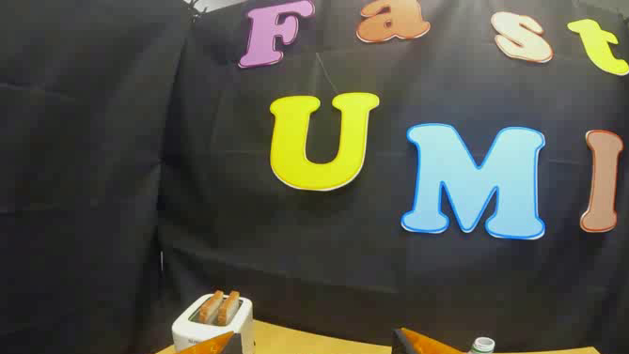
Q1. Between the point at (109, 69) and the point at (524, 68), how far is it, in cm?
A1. That's roughly 118.8 cm.

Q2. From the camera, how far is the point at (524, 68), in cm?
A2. The point at (524, 68) sits about 61.2 cm away.

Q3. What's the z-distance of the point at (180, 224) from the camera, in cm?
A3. Somewhere near 98.7 cm.

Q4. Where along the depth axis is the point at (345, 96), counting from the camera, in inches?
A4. Around 31.7 in.

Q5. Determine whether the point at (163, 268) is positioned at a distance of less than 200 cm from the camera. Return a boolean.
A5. True

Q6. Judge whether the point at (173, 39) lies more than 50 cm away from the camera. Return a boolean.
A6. True

